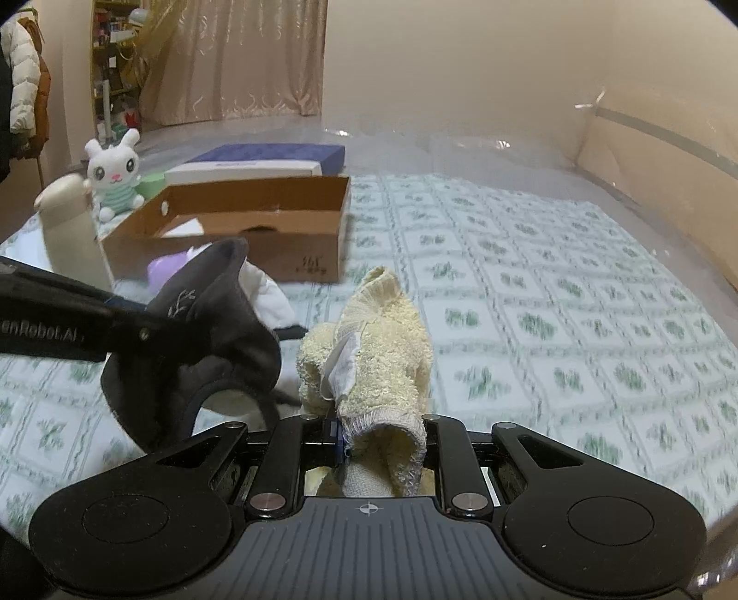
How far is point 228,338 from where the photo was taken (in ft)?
0.511

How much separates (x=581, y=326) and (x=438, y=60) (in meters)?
1.295

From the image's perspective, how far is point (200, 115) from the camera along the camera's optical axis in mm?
1805

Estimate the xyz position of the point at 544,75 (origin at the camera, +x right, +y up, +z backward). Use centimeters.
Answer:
(78.4, 108.0, -109.7)

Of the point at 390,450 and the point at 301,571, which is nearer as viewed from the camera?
the point at 301,571

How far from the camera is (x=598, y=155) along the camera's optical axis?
116.8cm

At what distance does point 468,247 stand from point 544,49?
4.449ft

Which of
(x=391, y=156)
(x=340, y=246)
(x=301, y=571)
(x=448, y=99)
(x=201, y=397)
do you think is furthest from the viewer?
(x=448, y=99)

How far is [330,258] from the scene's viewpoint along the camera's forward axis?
0.383 metres

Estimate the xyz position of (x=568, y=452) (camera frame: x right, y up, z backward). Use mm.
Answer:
(48, -32, -68)

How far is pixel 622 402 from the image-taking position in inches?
11.13

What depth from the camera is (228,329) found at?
15.5cm

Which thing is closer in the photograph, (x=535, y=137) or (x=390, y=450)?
(x=390, y=450)

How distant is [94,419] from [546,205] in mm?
913

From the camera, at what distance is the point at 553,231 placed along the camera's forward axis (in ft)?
1.927

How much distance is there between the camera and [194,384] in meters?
0.145

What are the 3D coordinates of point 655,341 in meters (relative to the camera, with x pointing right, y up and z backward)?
(0.411, -0.032, -0.364)

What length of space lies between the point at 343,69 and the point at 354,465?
148.9cm

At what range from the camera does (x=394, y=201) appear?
608mm

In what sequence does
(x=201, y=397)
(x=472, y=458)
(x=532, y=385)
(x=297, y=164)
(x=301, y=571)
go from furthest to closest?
(x=297, y=164)
(x=532, y=385)
(x=201, y=397)
(x=472, y=458)
(x=301, y=571)

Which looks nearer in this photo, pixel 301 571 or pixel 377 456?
pixel 301 571

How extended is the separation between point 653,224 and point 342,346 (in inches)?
46.67

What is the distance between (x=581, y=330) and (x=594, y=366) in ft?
0.199
